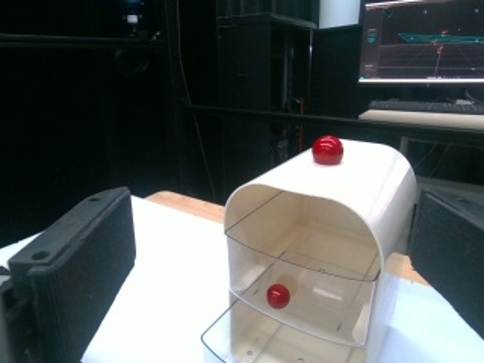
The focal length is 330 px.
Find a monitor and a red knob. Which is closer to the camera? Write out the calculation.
Monitor: at (436, 40), depth ≈ 137.1 cm
Red knob: at (327, 148), depth ≈ 26.8 cm
Compare the depths: 26.8 < 137.1
Closer: red knob
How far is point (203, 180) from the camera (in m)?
1.832
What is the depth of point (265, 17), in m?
1.539
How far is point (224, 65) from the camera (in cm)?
170.1
